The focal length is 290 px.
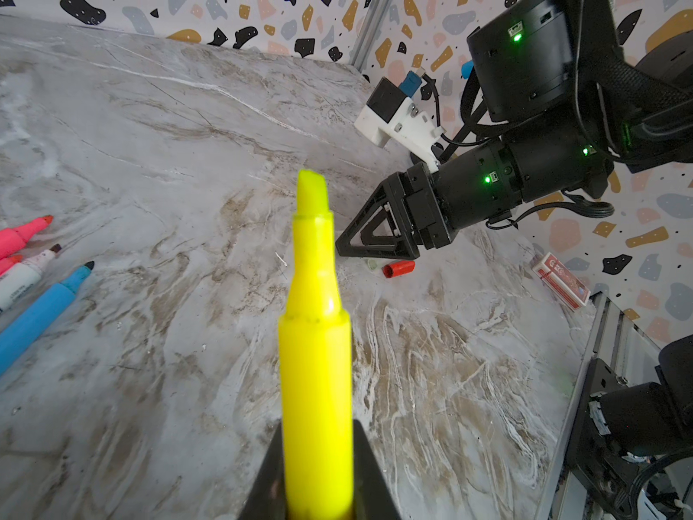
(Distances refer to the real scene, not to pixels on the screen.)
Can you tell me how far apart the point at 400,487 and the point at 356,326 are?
0.410 feet

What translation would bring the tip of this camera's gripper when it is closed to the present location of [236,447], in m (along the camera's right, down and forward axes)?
(-0.066, 0.064, 0.093)

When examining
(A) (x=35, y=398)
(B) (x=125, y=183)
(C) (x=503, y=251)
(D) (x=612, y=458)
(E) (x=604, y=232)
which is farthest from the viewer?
(E) (x=604, y=232)

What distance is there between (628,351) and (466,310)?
1.140 feet

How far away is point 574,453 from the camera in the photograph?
0.32 m

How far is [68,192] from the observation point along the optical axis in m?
0.23

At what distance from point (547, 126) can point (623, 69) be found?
42 mm

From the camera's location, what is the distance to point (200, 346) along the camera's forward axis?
21.1 cm

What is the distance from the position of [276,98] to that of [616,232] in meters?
0.63

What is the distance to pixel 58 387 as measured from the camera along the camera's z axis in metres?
0.16

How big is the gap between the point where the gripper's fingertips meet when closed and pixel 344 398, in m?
0.05

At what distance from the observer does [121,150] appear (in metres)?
0.28

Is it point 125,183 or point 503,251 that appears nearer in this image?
point 125,183

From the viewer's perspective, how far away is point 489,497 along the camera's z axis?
25.1cm

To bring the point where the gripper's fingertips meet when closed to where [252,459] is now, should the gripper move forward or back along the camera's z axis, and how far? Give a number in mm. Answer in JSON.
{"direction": "forward", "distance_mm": 93}

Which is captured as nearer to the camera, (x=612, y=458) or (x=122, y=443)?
(x=122, y=443)

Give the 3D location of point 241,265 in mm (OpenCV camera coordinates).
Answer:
(-99, 6, 266)

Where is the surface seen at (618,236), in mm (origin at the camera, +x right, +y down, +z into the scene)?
(484, -39, 563)

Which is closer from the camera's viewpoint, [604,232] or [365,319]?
[365,319]

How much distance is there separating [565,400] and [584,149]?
297 mm

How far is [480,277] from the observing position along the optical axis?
442 mm

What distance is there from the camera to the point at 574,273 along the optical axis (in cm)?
61.8

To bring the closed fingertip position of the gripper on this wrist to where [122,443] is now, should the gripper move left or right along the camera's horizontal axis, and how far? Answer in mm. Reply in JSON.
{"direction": "left", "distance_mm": 126}

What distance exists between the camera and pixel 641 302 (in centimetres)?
56.8

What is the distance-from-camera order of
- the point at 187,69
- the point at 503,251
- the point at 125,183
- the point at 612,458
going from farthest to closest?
the point at 503,251, the point at 187,69, the point at 612,458, the point at 125,183

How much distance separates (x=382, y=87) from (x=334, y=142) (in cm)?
22.2

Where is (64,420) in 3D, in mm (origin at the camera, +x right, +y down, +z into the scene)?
(-163, 87, 154)
